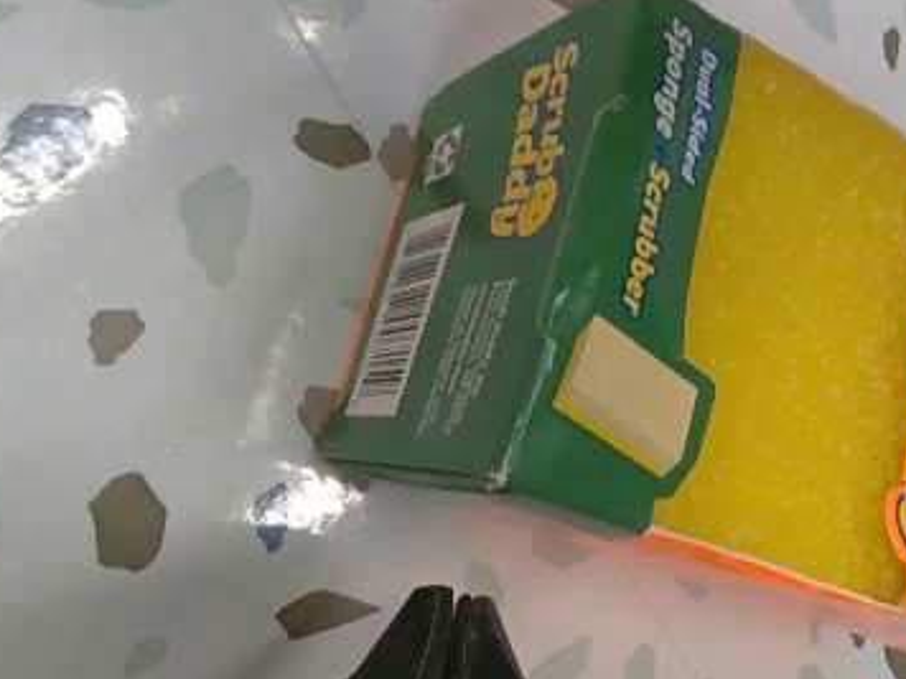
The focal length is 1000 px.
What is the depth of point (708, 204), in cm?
13.2
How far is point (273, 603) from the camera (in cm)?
17.4
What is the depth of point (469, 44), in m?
0.19
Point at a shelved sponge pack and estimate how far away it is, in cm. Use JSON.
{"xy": [690, 311], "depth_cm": 13.1}
